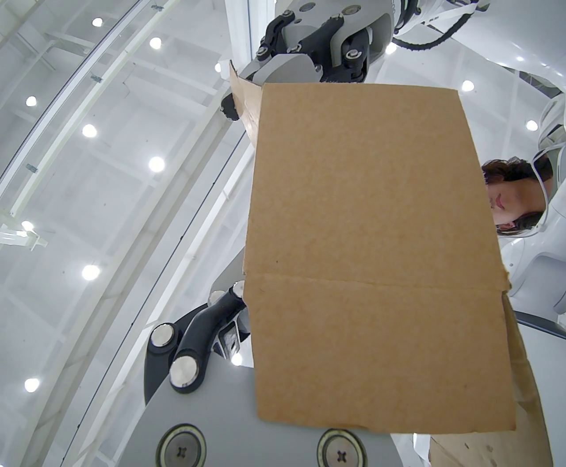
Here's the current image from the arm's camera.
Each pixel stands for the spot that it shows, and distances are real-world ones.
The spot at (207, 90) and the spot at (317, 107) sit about 158 inches from each other.
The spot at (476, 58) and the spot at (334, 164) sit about 209 inches from each other.
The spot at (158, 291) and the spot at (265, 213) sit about 153 inches from each other.
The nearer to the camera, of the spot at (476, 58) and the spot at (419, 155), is the spot at (419, 155).
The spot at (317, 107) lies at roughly 3 inches from the camera.
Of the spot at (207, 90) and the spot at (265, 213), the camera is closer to the spot at (265, 213).
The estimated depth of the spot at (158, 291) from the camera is 133 inches.
